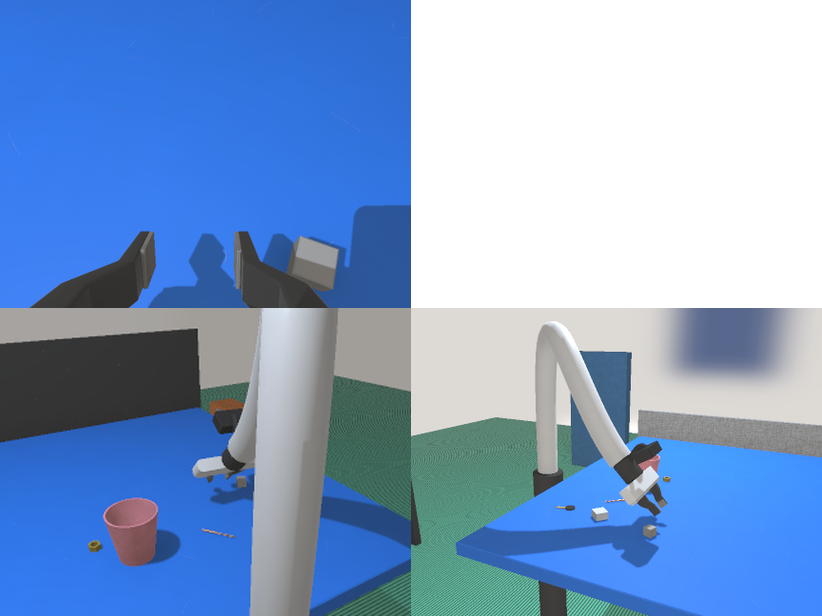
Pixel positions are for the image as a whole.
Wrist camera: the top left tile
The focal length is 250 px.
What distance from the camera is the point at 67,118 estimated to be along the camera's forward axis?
216 millimetres

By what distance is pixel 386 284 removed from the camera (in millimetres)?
130

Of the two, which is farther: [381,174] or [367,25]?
[367,25]

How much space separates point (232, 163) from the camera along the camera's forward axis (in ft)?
0.59

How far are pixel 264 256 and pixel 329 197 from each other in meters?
0.06

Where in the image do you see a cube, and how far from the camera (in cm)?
(313, 264), 12.1 cm

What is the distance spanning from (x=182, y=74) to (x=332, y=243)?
0.18 metres

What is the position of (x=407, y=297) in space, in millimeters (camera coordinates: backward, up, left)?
(-125, -75, -105)

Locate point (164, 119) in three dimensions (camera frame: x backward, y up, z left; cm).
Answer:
(-20.6, 2.8, 3.3)

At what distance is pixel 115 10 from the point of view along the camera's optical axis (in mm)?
302

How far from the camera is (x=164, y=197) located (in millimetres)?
170

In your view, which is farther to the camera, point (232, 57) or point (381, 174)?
point (232, 57)

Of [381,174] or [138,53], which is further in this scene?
[138,53]

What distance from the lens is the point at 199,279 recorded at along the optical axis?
5.52 inches

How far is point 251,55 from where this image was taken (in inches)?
9.43

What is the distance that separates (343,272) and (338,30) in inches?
8.88

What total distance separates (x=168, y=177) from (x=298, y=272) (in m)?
0.10

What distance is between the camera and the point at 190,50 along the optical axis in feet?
0.82
